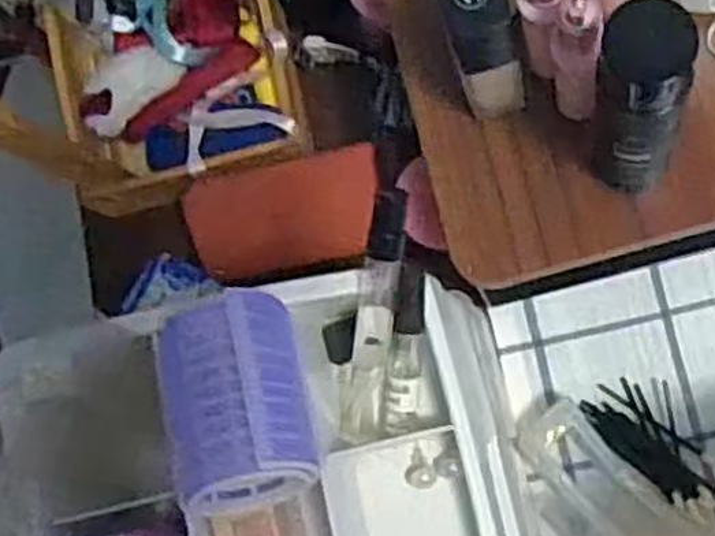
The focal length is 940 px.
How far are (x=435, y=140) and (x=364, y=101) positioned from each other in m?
0.200

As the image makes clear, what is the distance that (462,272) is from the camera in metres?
0.478

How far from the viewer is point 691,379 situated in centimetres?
58.1

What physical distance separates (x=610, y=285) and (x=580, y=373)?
0.062 m

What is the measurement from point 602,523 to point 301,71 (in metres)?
0.362

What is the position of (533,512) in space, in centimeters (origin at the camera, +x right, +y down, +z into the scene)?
(11.0, 15.3, 57.8)

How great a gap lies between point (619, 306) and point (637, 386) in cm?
5.4

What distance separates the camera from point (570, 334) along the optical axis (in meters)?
0.607

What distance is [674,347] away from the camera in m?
0.587

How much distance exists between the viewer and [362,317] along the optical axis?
393 mm

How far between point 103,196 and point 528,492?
1.091ft

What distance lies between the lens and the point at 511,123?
492 mm

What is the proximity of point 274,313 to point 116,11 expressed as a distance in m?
0.373

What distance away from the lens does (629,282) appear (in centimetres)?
60.3

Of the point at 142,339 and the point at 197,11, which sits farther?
the point at 197,11

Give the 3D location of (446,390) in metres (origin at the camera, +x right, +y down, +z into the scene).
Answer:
(0.037, 0.051, 0.393)

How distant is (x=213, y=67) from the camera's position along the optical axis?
2.124 ft

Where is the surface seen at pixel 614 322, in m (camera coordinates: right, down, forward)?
(0.168, 0.036, 0.601)

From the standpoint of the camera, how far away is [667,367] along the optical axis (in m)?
0.585
